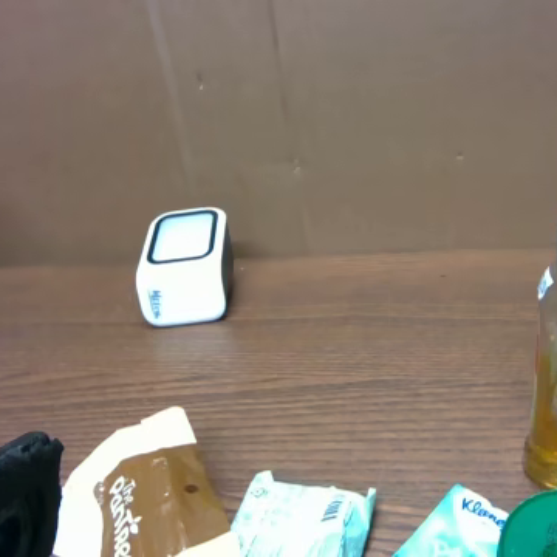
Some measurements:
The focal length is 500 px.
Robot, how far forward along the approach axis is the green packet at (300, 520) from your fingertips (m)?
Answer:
Around 0.120 m.
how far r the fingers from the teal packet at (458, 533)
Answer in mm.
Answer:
Around 190 mm.
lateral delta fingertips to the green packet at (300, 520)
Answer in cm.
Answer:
Left 1.2 cm.
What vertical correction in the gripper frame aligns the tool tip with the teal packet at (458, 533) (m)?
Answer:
Down 0.146 m.
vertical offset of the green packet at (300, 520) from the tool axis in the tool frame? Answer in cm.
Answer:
Down 16.2 cm.
